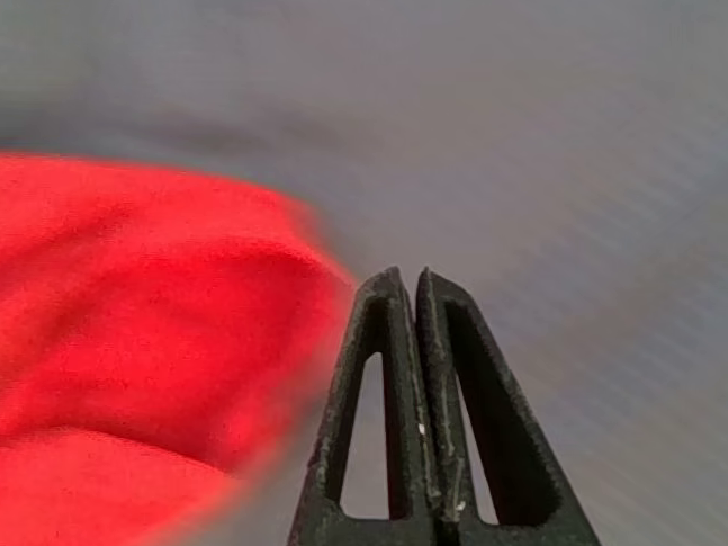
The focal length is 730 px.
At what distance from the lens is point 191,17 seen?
23.9cm

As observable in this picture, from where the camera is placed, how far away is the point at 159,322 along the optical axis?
0.755ft

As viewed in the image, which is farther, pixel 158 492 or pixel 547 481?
pixel 158 492

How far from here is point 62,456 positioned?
22.9cm

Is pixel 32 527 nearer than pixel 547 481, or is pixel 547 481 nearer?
pixel 547 481

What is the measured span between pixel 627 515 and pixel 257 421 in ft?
0.43

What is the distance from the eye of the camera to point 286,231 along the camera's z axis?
0.22m

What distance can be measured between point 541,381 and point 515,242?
0.153ft

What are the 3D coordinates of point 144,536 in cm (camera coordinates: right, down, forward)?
(-7.1, 8.5, 22.9)

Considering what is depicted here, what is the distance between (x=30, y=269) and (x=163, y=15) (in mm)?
93

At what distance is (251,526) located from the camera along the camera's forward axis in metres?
0.24

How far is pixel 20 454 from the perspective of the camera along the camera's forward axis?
0.23 meters

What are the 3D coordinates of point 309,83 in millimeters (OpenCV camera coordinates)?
(-18, -62, 238)

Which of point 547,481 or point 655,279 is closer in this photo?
point 547,481

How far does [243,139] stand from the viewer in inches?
9.38

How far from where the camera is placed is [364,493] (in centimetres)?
23.7

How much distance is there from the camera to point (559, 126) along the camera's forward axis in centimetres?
23.8

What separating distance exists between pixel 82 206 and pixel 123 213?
1.3 cm

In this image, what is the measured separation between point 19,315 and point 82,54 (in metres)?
0.09

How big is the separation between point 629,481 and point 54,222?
0.21 metres

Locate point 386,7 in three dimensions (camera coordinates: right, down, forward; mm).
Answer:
(7, -86, 237)
